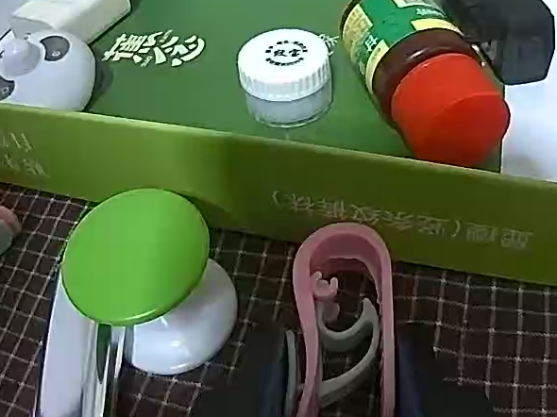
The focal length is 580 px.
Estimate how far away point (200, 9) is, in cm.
21.7
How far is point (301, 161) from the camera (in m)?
0.12
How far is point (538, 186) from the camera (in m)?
0.11
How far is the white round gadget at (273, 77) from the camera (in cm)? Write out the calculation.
True size ≈ 2.5 cm
Edges: (240, 79), (330, 76)
Apparent size = √((330 - 240)² + (79 - 76)²) = 90 px
Depth = focal length × true size / apparent size = 580 × 2.5 / 90 = 16.1 cm
